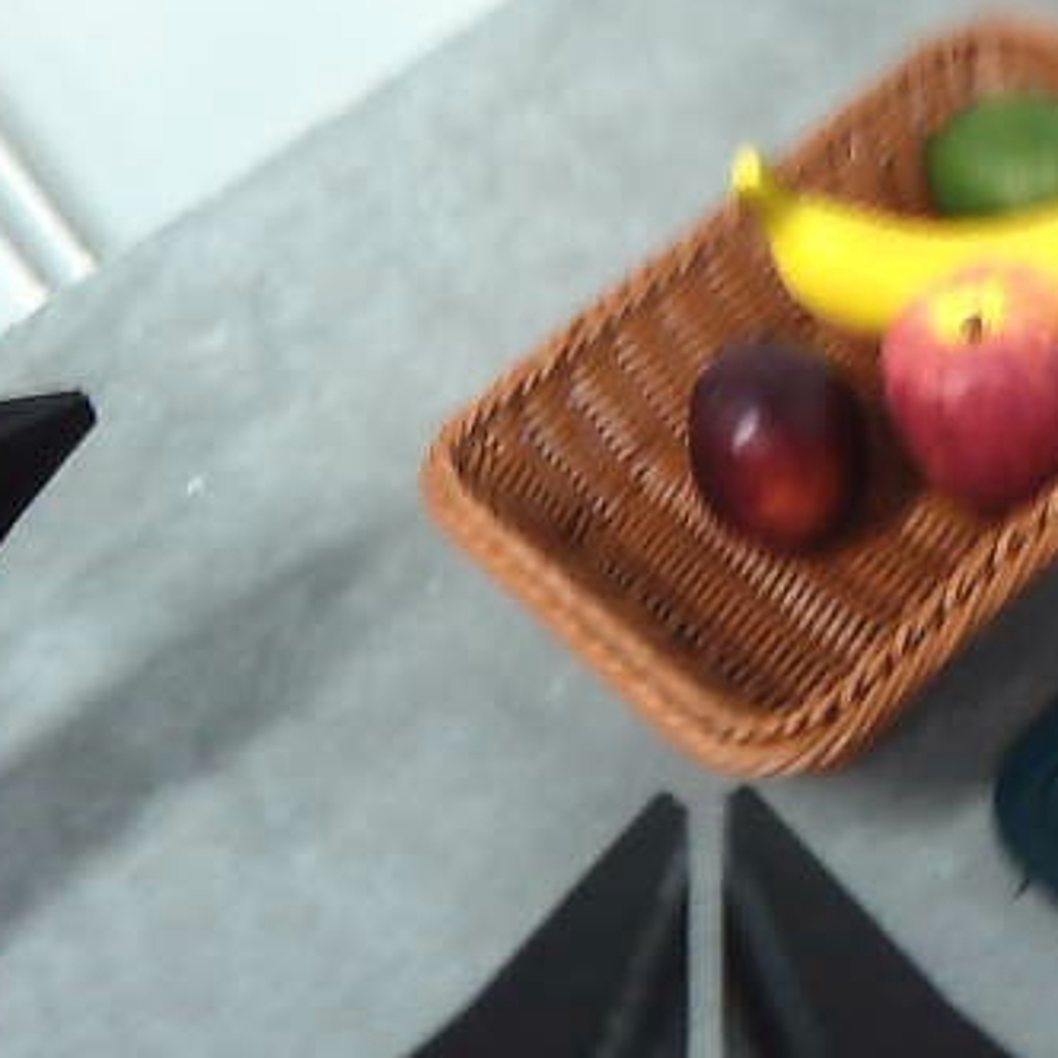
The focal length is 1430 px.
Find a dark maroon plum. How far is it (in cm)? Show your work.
Pixel: (775, 444)
Opposite edges: (775, 345), (775, 546)
Span in the image = 546 − 345 = 201 px
Actual span ≈ 6.3 cm
Depth = focal length × actual span ÷ span in the image = 1430 × 6.3 ÷ 201 = 44.8 cm
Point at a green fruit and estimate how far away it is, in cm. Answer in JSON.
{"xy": [1024, 151], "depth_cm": 49.3}
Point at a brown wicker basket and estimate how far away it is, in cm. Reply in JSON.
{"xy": [613, 533], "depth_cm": 50.2}
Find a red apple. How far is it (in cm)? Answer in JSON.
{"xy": [999, 380], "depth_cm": 41.3}
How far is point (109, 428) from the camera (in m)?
0.633
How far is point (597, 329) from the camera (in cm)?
49.2
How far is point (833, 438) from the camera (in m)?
0.437
